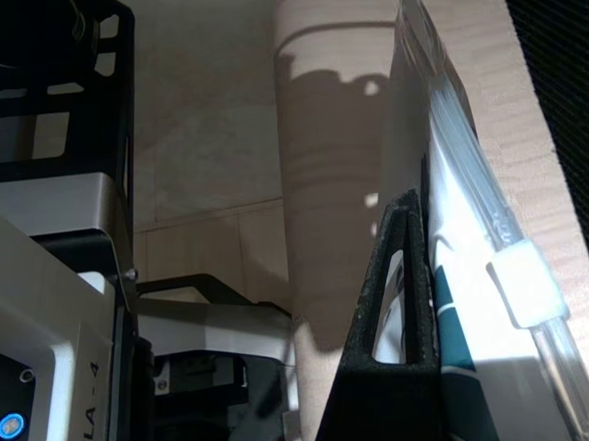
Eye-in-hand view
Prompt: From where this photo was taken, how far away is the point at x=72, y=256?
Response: 16 inches

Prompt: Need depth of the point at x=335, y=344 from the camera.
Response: 10 inches

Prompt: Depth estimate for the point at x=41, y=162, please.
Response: 18 inches

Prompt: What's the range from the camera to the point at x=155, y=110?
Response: 54 inches

